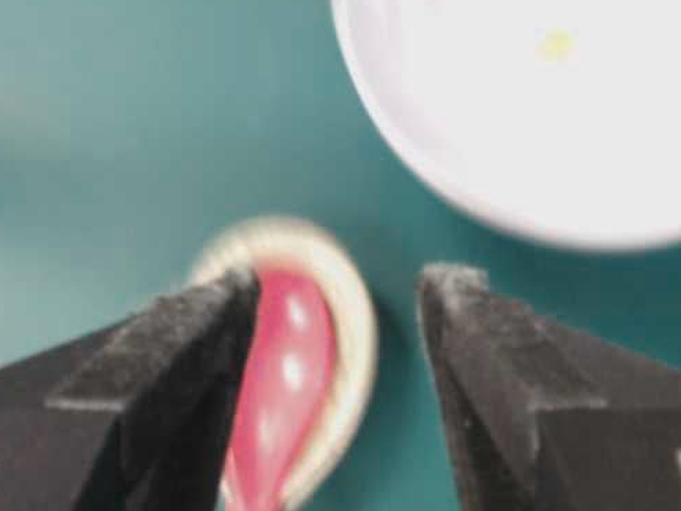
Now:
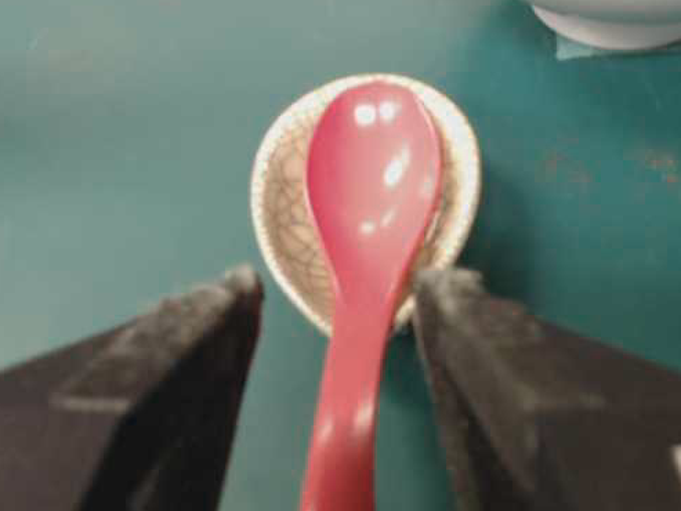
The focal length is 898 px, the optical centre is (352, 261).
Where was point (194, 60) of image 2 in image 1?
[134, 109]
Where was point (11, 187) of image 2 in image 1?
out of view
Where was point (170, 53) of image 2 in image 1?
[112, 95]
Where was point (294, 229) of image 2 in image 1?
hidden
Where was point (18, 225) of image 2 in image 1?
out of view
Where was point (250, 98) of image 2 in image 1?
[185, 170]
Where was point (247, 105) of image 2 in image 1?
[182, 178]
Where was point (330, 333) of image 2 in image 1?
[229, 488]
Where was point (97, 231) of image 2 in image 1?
[38, 302]
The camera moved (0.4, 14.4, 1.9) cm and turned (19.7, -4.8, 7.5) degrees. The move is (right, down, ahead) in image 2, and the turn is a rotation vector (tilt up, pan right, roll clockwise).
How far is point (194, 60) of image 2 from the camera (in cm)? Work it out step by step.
Same point in image 1: (134, 109)
Lens distortion: small
Without the rotation = (134, 109) rotated by (-19.7, 4.8, -7.5) degrees = (214, 445)
Disparity in y = 445 - 60 = 385 px
Pixels from centre = 445 - 261 = 184 px
Depth = (focal length * move down - pixels from centre * move ahead) / disparity = (898 * 14.4 - 184 * 1.9) / 385 = (12931.2 - 349.6) / 385 = 12581.6 / 385 = 32.7 cm
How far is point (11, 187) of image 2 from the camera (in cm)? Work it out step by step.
Same point in image 1: out of view, so can't triangulate
Depth by eye ≈ 29.8 cm
